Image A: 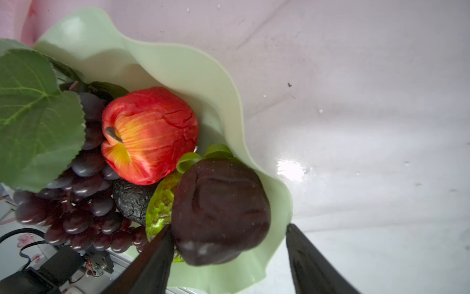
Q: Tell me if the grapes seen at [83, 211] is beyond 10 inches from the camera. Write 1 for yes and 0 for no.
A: 0
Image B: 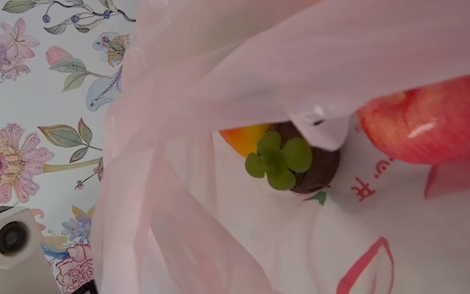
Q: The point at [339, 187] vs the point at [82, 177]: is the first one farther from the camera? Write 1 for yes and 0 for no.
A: 0
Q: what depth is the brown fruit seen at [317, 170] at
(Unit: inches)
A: Around 9.0 inches.
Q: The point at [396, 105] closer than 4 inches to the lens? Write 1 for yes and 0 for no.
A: 0
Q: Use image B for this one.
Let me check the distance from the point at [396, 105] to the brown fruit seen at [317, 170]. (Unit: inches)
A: roughly 3.1 inches
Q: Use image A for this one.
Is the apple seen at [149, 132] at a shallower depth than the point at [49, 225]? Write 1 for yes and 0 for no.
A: 1
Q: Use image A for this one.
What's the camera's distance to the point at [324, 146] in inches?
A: Looks like 5.3 inches.
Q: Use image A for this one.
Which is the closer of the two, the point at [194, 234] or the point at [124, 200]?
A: That's the point at [194, 234].
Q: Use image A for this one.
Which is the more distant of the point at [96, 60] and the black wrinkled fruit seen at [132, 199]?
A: The black wrinkled fruit seen at [132, 199] sits farther back.
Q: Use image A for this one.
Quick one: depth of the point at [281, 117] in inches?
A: Estimated at 5.2 inches.
